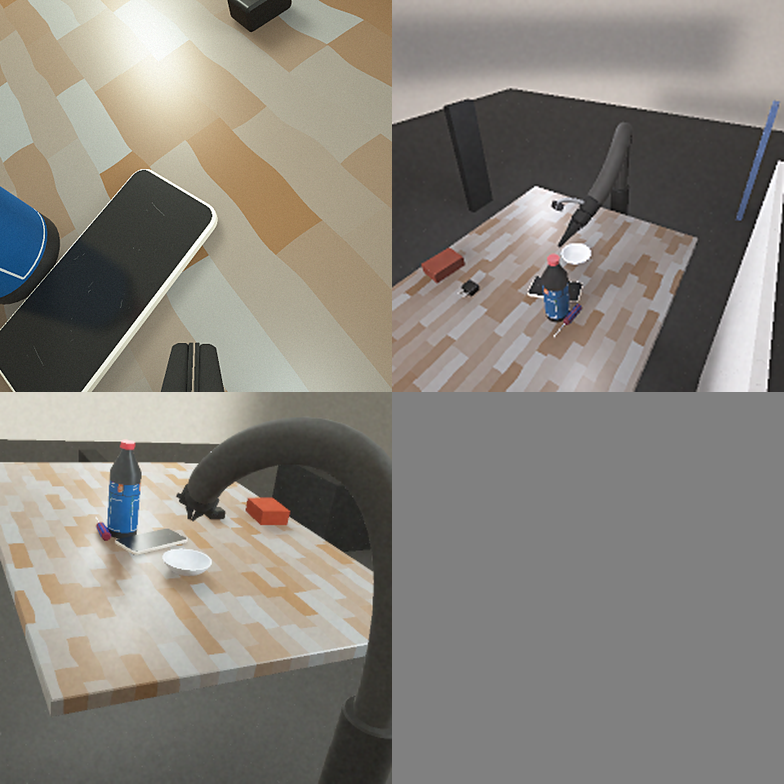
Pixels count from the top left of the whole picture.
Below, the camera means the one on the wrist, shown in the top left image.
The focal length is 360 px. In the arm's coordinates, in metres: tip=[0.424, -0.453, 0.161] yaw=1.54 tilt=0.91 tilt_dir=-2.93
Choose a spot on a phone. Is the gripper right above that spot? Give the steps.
Phone: at (102, 287)
Where the gripper would land if lowered vertically: (242, 367)
Gap right in the picture: about -0.086 m
Gap up in the picture: about 0.043 m
Picture right, in the arm's axes = (cos(yaw), sin(yaw)) = (cos(1.54), sin(1.54)) = (0.031, 1.000)
Picture up, in the arm's axes = (-sin(yaw), cos(yaw)) = (-1.000, 0.031)
Move = gap right * picture right + gap up * picture up = -0.086 * (0.031, 1.000) + 0.043 * (-1.000, 0.031) = (-0.046, -0.085) m
New position = tip + move = (0.424, -0.453) + (-0.046, -0.085) = (0.378, -0.538) m
Length of the move = sqrt((-0.046)^2 + (-0.085)^2) = 0.097 m
Lined up (within 0.02 m)? 0.097 >= 0.02, so no
